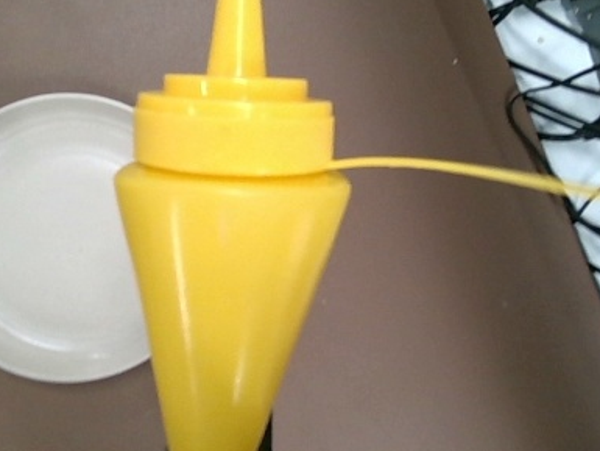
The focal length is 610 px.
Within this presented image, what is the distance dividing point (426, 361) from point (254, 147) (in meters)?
0.442

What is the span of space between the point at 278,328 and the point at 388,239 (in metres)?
0.390

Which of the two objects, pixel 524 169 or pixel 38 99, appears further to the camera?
pixel 524 169

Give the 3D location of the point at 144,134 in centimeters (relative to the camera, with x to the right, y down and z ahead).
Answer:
(-2.7, -1.6, 10.3)

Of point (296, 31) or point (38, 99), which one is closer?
point (38, 99)

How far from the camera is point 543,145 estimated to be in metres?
0.523

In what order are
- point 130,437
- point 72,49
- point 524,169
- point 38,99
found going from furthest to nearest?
point 524,169, point 130,437, point 72,49, point 38,99

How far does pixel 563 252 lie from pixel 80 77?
422 mm

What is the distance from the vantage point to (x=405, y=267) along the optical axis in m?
0.497

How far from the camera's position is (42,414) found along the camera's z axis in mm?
430

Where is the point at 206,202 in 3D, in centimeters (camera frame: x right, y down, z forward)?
(-1.5, -0.4, 9.6)

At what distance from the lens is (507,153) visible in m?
0.514

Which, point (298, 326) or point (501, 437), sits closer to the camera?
point (298, 326)

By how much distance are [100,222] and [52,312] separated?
0.072 metres

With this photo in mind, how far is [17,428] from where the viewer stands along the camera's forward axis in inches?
16.76

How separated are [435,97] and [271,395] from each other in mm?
418

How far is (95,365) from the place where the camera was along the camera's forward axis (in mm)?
421

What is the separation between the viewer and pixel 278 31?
0.456m

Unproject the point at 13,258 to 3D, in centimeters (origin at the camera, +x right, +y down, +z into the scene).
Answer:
(-20.0, 2.3, 41.0)

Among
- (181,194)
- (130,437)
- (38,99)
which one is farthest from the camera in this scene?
(130,437)

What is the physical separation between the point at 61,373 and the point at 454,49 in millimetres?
391

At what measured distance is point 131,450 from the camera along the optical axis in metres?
0.449

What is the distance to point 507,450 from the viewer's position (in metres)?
0.534
